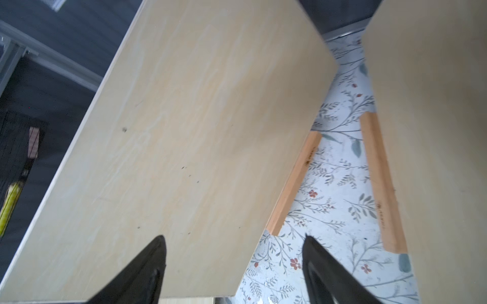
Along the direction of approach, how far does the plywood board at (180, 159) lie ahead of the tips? 4.8 inches
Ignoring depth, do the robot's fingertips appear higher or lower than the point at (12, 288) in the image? Higher
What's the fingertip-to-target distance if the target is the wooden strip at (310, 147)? 10.0 inches
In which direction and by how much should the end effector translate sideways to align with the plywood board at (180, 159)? Left by 2.8 inches
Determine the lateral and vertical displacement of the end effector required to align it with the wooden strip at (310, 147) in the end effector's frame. Right by 5.2 inches, down by 1.8 inches
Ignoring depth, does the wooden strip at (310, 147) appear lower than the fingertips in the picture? No
